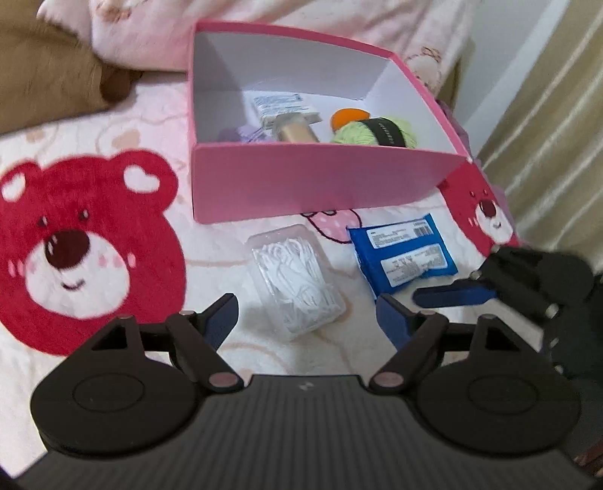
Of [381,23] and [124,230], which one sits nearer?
[124,230]

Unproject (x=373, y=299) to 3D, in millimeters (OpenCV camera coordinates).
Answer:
(66, 64, 267)

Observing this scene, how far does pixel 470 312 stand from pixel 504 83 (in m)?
0.893

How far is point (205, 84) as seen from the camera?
1.029ft

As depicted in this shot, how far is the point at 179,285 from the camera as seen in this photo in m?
0.215

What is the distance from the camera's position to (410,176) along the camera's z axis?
277 mm

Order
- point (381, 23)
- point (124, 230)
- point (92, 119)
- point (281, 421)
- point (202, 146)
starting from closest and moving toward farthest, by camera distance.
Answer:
point (281, 421) < point (202, 146) < point (124, 230) < point (92, 119) < point (381, 23)

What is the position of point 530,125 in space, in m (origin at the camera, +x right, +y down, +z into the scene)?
(0.600, -0.292, 0.532)

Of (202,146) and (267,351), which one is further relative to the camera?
(267,351)

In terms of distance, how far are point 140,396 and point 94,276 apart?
198 millimetres

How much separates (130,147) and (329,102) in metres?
0.287

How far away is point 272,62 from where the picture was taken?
1.032 feet

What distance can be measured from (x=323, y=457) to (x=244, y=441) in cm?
1.5

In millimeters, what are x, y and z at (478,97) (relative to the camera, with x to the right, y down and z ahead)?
(609, -485, 768)

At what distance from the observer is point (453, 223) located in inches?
14.16

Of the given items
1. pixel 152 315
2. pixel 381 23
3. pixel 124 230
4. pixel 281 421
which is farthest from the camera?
pixel 381 23

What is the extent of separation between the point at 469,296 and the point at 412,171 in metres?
0.144

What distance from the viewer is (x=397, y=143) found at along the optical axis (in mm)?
290

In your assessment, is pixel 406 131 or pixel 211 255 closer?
pixel 211 255

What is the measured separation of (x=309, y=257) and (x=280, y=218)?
6.1cm

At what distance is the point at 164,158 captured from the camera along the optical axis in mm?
264

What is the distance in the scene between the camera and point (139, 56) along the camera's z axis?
0.243m

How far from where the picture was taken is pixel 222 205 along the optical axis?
9.05 inches
